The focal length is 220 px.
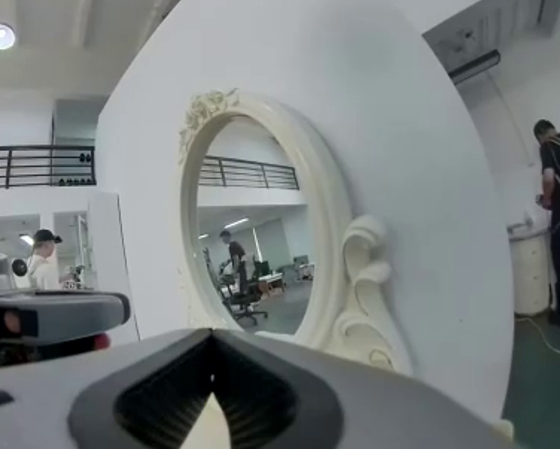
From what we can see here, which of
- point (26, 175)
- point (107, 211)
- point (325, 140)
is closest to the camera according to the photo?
point (325, 140)

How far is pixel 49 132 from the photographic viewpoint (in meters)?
2.643

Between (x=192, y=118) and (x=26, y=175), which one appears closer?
(x=192, y=118)

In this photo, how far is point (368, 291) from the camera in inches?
12.56

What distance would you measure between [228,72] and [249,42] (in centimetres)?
9.4

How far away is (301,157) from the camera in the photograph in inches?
14.21

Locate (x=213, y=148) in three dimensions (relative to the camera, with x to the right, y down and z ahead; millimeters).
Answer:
(-182, -219, 602)

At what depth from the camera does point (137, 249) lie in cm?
123.0

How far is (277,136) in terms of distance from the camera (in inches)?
15.51

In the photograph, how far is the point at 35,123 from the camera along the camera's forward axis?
7.959ft

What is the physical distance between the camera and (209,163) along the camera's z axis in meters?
0.627

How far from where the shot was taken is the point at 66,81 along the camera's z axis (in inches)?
110.66

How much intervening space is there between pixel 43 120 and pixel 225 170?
5.082 m

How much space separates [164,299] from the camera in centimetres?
97.0

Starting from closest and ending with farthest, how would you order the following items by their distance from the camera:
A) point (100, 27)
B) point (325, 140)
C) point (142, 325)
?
point (325, 140)
point (142, 325)
point (100, 27)

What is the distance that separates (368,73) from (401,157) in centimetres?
14.2

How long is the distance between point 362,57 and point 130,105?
1.571m

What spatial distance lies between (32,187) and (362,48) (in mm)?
4219

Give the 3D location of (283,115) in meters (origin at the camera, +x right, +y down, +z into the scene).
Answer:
(0.013, -0.192, 0.382)

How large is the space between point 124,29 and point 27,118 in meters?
2.746

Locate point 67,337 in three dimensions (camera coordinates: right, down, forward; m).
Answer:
(-0.141, 0.082, 0.102)

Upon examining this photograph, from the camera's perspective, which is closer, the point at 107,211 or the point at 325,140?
the point at 325,140

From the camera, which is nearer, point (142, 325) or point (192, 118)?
point (192, 118)
